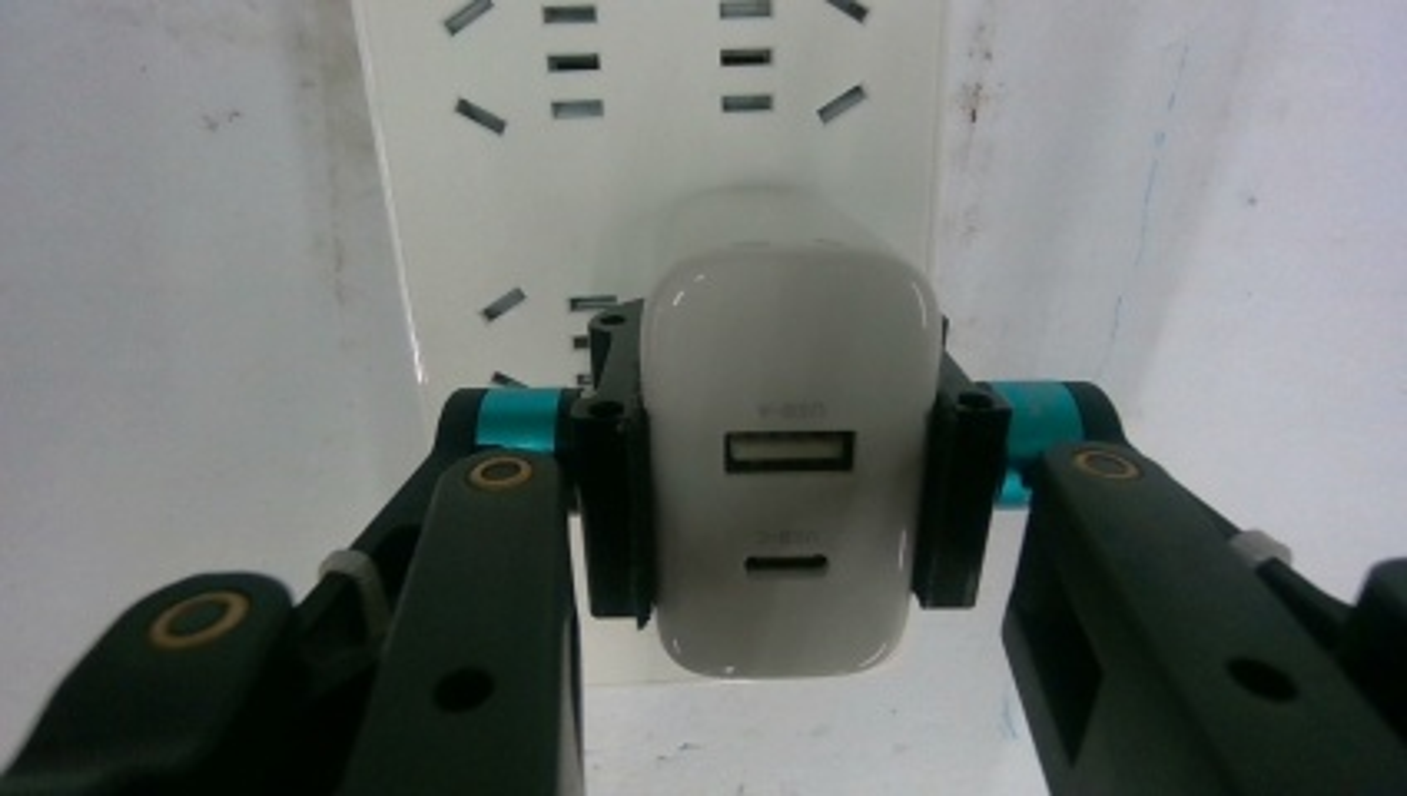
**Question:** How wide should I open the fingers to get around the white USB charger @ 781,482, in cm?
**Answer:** approximately 3.3 centimetres

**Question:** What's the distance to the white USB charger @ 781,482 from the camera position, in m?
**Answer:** approximately 0.088 metres

